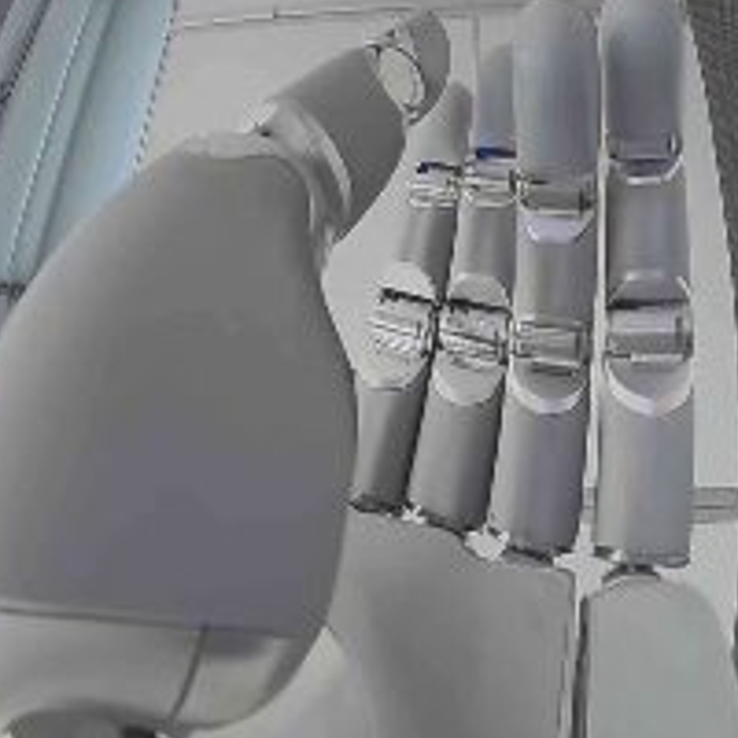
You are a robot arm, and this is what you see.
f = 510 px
Q1. Give the depth of the surface at <717, 293> relative to the camera. Give it in cm.
A1. Roughly 88.8 centimetres.

Q2. What's the camera's distance to the surface at <79, 9>? Give it in cm.
A2. That's 168.6 centimetres.

Q3. So how far away from us is the surface at <702, 326> in this picture? Give it in cm.
A3. The camera is 88.5 centimetres from the surface at <702, 326>.

